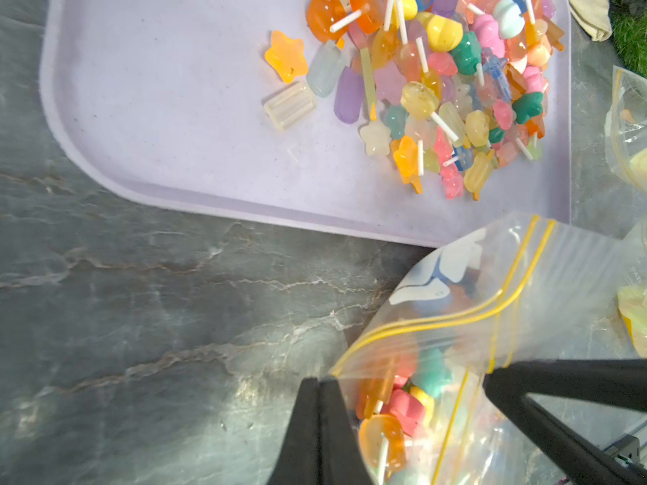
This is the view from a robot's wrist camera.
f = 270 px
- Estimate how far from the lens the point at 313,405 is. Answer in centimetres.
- 7.9 centimetres
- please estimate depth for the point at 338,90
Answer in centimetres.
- 14.6 centimetres
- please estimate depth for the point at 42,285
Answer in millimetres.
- 87 millimetres
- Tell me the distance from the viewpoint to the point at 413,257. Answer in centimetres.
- 18.0 centimetres
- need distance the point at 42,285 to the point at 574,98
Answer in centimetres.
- 48.4 centimetres
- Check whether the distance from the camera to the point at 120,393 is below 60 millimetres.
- no
